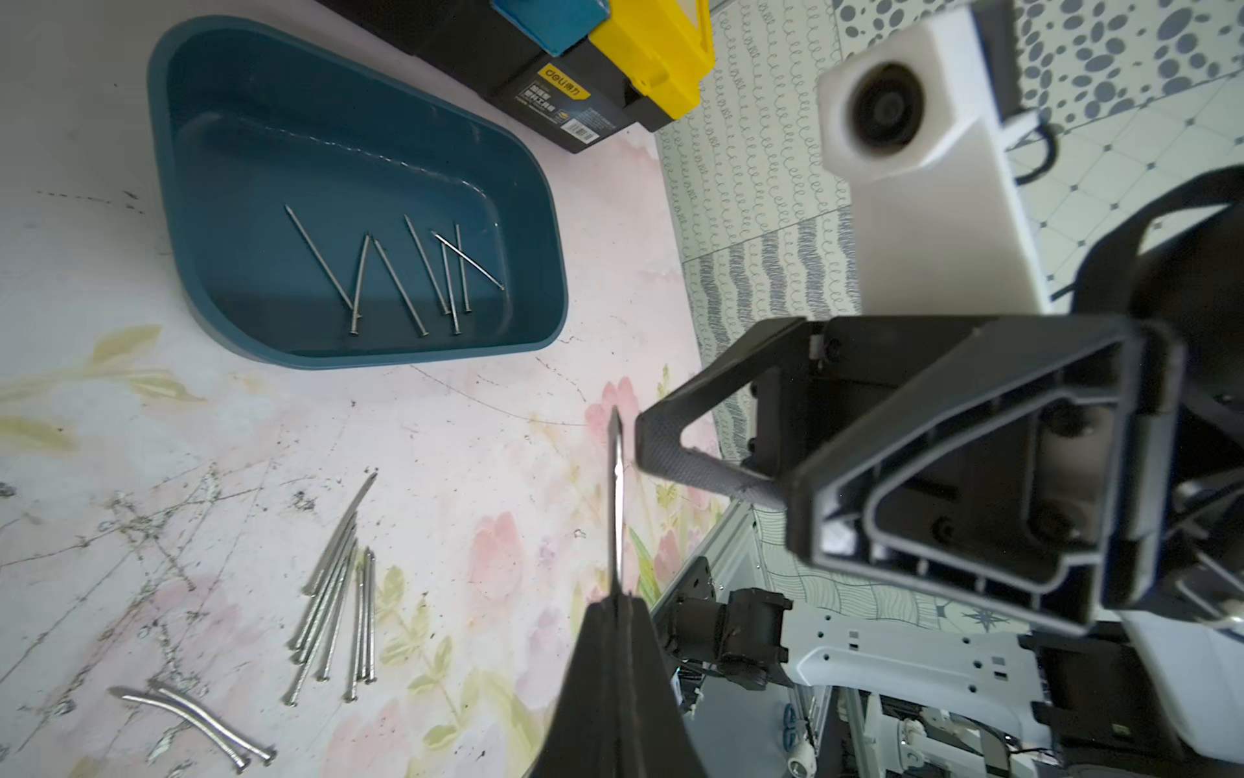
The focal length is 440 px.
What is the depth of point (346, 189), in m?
0.303
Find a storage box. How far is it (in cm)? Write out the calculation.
Pixel: (270, 162)
Edge pixels: (163, 204), (540, 167)
Size in pixels = √((540 - 163)² + (204 - 167)²) = 379 px
Real size ≈ 24.4 cm
Depth = focal length × real size / size in pixels = 440 × 24.4 / 379 = 28.3 cm
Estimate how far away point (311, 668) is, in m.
0.258
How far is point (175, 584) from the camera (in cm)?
21.8
